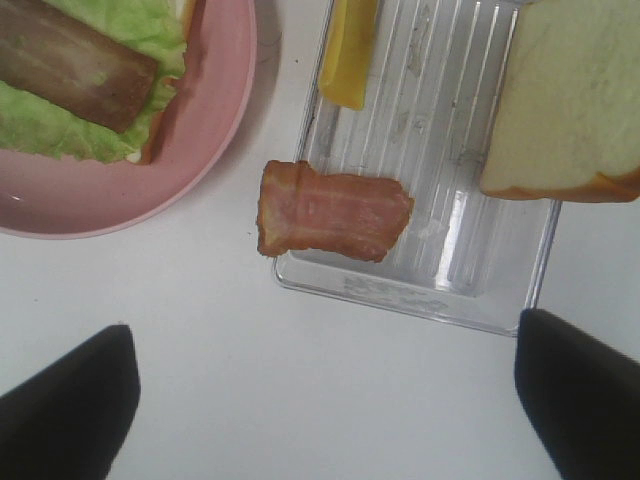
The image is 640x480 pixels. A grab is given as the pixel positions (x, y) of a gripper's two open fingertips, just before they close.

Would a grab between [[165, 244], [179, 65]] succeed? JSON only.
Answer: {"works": false, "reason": "misses"}

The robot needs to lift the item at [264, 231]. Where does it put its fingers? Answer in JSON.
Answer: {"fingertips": [[252, 295], [307, 119]]}

